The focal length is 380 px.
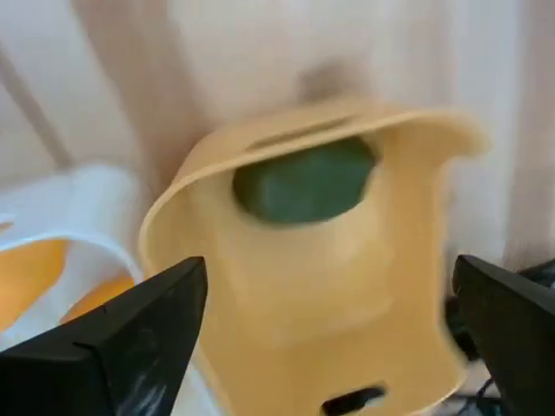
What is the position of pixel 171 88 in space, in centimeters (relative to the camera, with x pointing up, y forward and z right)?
(5.9, 18.9, -5.2)

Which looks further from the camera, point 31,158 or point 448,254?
point 448,254

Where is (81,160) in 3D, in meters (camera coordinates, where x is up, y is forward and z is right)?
(0.025, 0.199, -0.101)

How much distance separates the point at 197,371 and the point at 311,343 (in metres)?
0.116

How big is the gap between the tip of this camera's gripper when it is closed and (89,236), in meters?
0.086

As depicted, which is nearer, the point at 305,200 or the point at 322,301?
the point at 305,200

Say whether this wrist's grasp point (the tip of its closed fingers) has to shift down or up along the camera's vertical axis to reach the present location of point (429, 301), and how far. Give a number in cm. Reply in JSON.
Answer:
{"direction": "down", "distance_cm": 4.1}

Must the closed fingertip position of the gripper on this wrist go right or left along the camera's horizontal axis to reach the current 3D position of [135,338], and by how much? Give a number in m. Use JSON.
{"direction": "left", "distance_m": 0.042}

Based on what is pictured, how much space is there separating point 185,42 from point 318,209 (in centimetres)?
10.4

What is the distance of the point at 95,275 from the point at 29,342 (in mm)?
181

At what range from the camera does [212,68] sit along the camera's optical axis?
187 mm

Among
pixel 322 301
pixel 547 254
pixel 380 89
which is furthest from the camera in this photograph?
pixel 547 254

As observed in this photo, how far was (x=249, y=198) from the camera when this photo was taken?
0.654 ft

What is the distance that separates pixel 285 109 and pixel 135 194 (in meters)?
0.088

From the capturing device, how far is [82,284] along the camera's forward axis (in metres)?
0.232

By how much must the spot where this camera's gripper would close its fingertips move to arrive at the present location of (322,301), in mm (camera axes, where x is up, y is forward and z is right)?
(-49, 166, 17)

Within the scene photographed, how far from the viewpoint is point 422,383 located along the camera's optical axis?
23.5 centimetres

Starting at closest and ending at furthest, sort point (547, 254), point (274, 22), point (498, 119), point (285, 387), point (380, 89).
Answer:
1. point (274, 22)
2. point (380, 89)
3. point (498, 119)
4. point (285, 387)
5. point (547, 254)

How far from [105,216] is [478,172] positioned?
226 millimetres

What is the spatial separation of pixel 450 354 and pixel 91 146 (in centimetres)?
24.2

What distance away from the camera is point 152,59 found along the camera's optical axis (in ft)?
0.592

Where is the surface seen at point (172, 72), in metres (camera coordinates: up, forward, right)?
(0.066, 0.184, -0.050)

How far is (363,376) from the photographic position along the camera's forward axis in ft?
0.821

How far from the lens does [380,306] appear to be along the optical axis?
276 mm

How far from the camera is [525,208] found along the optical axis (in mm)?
271

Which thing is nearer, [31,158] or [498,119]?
[31,158]

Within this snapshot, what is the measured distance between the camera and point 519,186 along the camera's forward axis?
260 mm
